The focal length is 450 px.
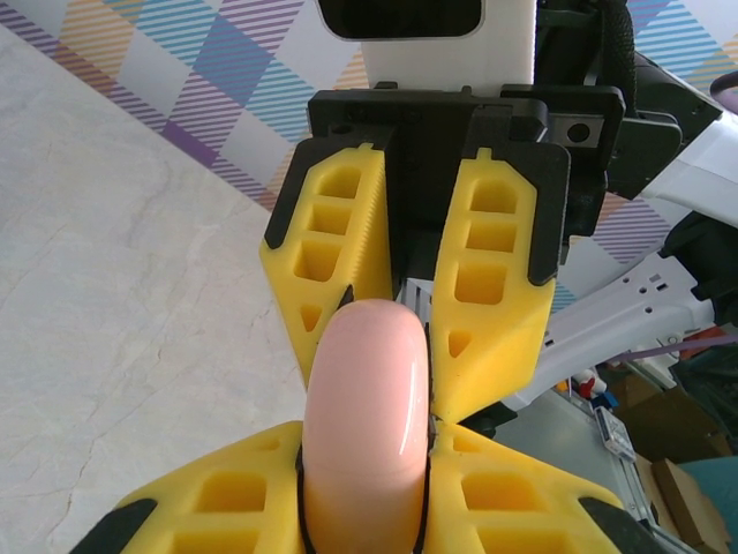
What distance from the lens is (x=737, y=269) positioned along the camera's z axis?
359 millimetres

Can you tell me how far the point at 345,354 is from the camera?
70 mm

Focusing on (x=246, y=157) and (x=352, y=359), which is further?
(x=246, y=157)

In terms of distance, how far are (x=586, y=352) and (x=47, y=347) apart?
0.46 metres

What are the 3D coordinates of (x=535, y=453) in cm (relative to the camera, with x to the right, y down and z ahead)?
(26.5, 26.7, 68.9)

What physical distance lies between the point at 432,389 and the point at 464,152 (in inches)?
2.29

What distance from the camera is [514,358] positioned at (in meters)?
0.10

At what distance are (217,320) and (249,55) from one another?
381 millimetres

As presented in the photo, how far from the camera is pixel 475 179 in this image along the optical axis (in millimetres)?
107

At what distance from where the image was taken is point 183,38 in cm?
62.4

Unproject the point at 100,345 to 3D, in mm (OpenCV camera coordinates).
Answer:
(-225, 58, 387)

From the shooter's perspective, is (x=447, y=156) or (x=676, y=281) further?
(x=676, y=281)

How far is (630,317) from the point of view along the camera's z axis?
398 millimetres

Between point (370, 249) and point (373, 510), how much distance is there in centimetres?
6.5

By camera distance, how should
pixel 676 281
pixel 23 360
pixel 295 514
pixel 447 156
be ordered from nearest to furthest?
pixel 295 514, pixel 447 156, pixel 23 360, pixel 676 281

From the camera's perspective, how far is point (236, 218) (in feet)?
2.01

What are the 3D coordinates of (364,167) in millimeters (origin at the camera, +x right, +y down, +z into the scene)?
(1, -28, 117)

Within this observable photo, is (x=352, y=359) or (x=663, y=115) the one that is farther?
(x=663, y=115)

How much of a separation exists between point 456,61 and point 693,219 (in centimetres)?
36.6

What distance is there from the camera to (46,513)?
0.29 meters

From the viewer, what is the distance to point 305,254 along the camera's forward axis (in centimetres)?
11.1

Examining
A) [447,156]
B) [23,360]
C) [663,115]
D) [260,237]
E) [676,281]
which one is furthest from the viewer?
[260,237]

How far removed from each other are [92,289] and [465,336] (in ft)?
1.38
